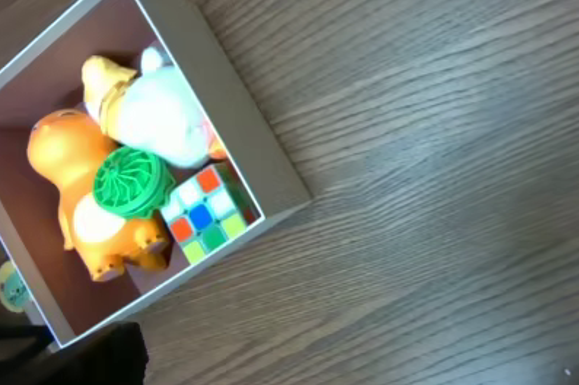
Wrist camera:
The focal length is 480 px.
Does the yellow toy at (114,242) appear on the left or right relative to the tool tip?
Should be left.
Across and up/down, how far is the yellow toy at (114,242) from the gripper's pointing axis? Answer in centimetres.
The gripper should go 18.7 centimetres to the left and 12.1 centimetres down.
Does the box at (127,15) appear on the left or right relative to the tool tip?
Should be left.
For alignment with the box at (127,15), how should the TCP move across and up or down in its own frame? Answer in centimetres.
To center the box at (127,15) on the tool axis, the gripper moves 17.4 centimetres to the left and 3.5 centimetres up.
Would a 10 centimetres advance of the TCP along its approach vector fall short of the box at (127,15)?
yep
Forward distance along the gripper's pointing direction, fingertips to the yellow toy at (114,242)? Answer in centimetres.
Roughly 22.7 centimetres.
